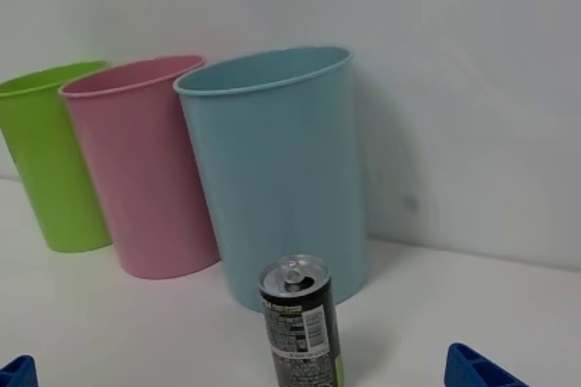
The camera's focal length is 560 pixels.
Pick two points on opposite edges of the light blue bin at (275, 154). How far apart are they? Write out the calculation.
True size ≈ 14.3 cm
Edges: (203, 188), (359, 169)
Size in the image = √((359 - 203)² + (188 - 169)²) = 157 px
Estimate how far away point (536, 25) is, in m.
0.441
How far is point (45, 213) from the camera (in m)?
0.723
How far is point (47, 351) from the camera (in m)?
0.544
